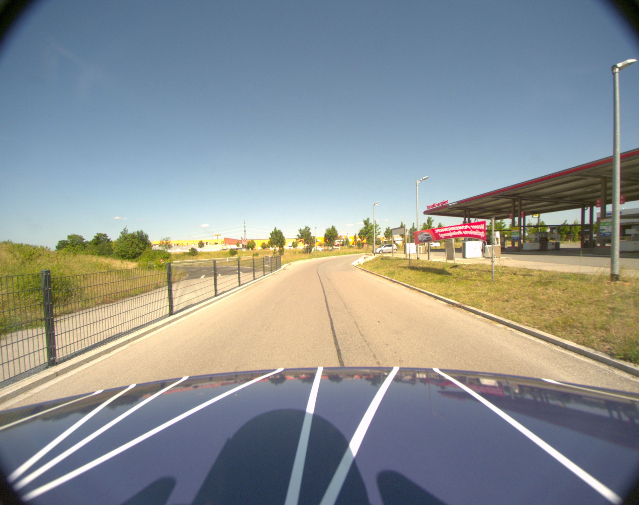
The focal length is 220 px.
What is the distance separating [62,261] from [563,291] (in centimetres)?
2575

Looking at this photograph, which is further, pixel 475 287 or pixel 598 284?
pixel 475 287

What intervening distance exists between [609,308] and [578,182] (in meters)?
21.3

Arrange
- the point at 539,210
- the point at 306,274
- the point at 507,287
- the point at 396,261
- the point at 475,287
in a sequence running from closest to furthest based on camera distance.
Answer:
the point at 507,287
the point at 475,287
the point at 396,261
the point at 306,274
the point at 539,210

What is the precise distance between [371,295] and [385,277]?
456 cm

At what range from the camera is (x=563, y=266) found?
1148 cm

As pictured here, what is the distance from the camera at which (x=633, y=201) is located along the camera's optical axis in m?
21.5

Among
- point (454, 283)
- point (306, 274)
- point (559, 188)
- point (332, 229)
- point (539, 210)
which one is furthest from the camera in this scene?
point (332, 229)

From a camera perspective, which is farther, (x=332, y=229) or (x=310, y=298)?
(x=332, y=229)

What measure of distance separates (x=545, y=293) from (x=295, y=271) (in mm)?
16030

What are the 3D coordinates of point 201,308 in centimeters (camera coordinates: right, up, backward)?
(-369, -166, -695)

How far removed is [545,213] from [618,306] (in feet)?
114

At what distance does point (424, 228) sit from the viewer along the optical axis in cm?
4516

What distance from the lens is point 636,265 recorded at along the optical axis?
1080 centimetres

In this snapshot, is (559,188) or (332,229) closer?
(559,188)

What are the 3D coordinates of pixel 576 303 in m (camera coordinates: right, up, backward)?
(5.57, -1.06, -4.89)

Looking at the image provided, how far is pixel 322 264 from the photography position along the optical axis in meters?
25.9

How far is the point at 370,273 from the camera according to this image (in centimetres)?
1503

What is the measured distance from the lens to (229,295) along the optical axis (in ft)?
29.4

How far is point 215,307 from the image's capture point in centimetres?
739

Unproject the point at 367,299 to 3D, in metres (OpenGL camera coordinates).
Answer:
(1.59, -1.53, -7.64)

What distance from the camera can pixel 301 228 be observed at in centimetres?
4736

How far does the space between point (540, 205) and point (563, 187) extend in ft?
27.8
